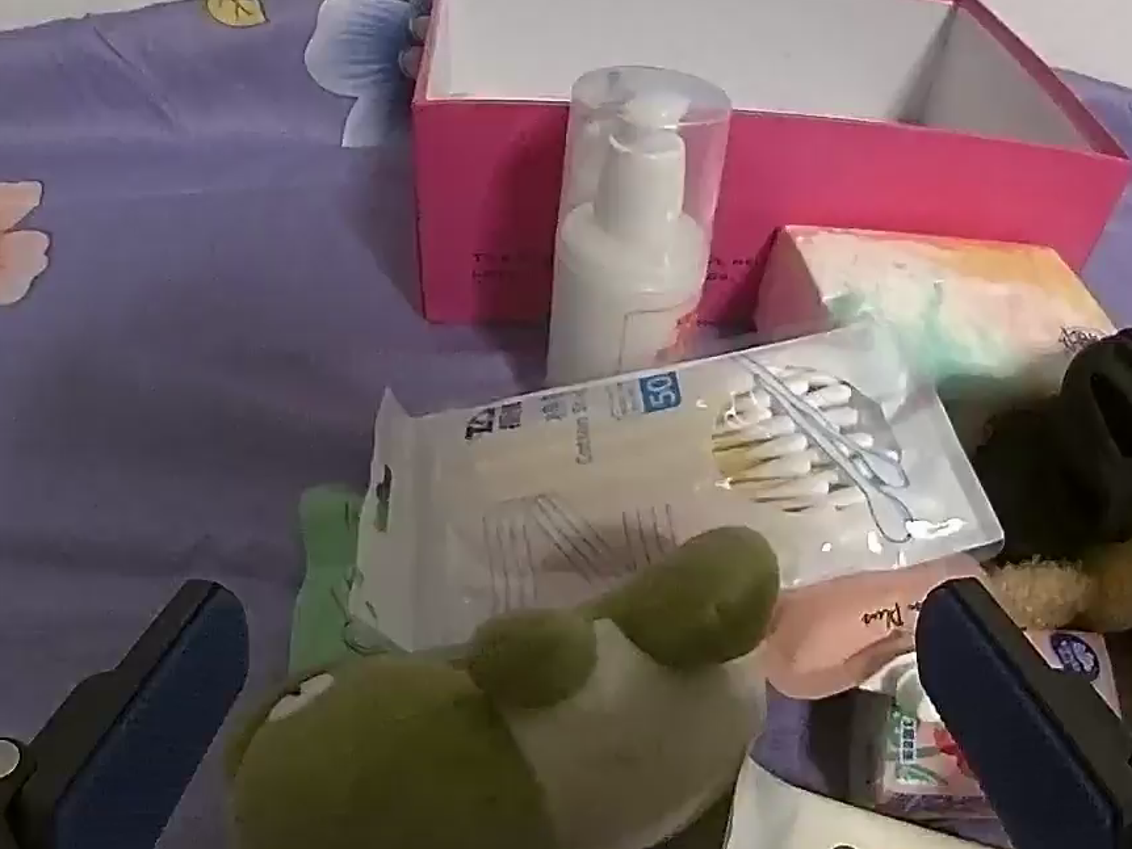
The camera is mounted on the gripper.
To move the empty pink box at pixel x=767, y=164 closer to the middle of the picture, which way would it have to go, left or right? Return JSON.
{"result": "left"}
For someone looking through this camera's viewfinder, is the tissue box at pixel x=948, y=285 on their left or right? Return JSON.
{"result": "right"}
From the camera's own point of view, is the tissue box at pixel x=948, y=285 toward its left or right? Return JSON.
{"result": "right"}
